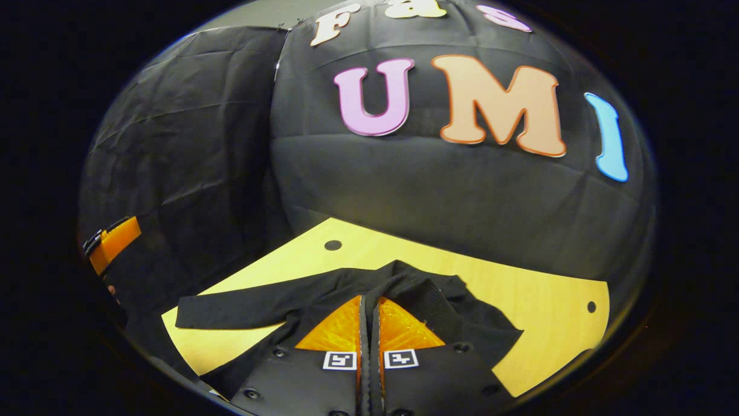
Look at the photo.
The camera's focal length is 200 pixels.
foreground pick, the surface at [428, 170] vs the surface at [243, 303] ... the surface at [243, 303]
